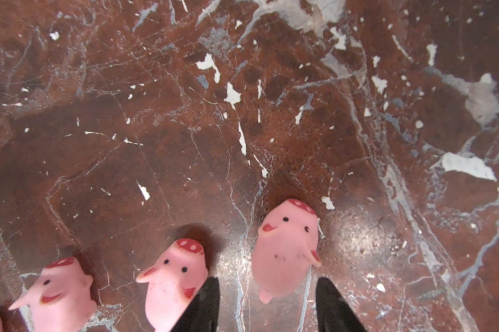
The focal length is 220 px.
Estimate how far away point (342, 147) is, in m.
0.124
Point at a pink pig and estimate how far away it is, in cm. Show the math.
Pixel: (57, 296)
Endpoints: (37, 279), (84, 324)
Apparent size = √((84 − 37)² + (324 − 279)²) = 65 px
Real size ≈ 4.1 cm
Depth = focal length × real size ÷ apparent size = 220 × 4.1 ÷ 65 = 13.9 cm
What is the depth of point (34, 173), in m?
0.156
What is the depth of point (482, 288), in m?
0.119
